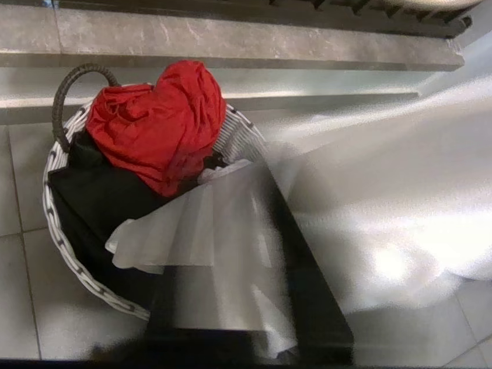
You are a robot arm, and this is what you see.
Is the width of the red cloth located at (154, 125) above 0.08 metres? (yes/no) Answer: Yes
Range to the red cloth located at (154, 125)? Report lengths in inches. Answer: Its depth is about 20.5 inches.
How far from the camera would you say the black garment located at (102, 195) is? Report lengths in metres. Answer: Somewhere near 0.496 metres.
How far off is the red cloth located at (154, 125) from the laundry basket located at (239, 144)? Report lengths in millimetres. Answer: The distance is about 187 millimetres.
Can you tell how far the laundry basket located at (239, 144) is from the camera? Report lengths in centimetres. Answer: The camera is 65.1 centimetres from the laundry basket located at (239, 144).
